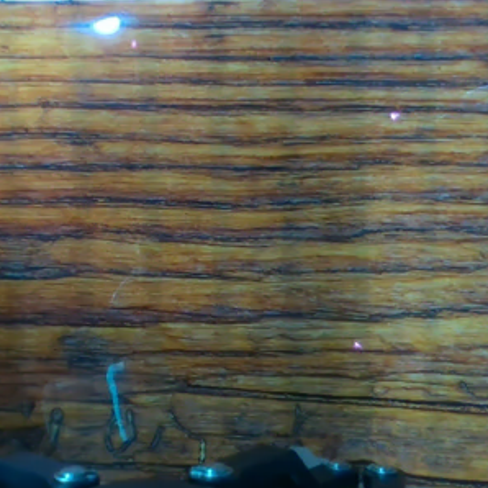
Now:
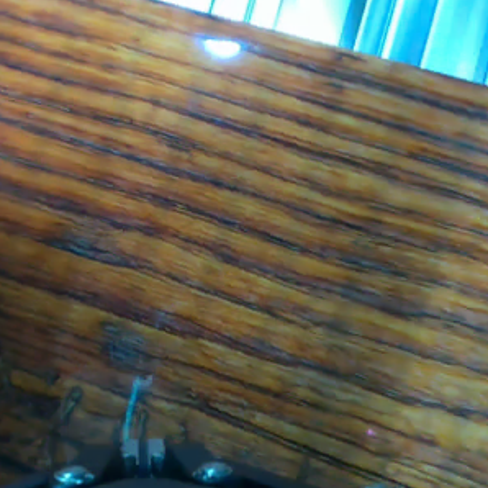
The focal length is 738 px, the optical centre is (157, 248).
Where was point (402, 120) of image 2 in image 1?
[292, 58]
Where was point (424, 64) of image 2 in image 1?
out of view
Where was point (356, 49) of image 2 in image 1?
out of view
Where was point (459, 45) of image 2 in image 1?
out of view
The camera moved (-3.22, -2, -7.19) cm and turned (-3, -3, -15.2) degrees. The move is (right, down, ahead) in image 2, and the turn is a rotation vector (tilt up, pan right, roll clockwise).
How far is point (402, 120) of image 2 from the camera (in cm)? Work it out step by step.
Match in image 1: (292, 58)
Lens distortion: small
With the camera's turn undone = (292, 58) rotated by (3, 3, 15.2) degrees = (386, 63)
Disparity in y = 63 - 120 = -57 px
Pixels from centre = 63 - 248 = -185 px
Depth = (focal length * move down - pixels from centre * move ahead) / disparity = (738 * (-2) - (-185) * (-7.19)) / (-57) = (-1476 - 1330.15) / (-57) = -2806.15 / (-57) = 49.2 cm
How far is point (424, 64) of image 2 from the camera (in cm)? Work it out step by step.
Match in image 1: out of view, so can't triangulate
Depth by eye ≈ 48.5 cm
